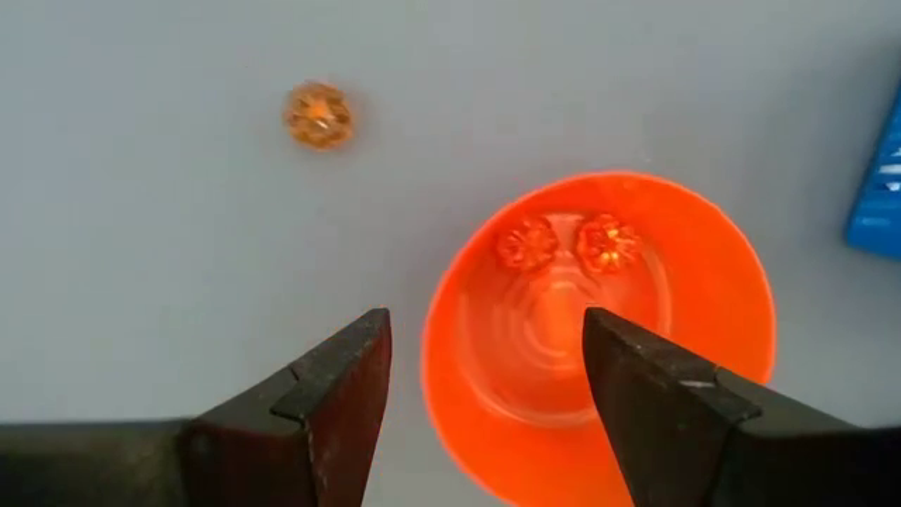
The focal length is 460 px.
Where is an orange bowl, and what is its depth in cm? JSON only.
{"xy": [680, 280], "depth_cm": 17.9}
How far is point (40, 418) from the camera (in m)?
0.18
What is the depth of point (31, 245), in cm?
17.2
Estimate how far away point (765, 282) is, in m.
0.15
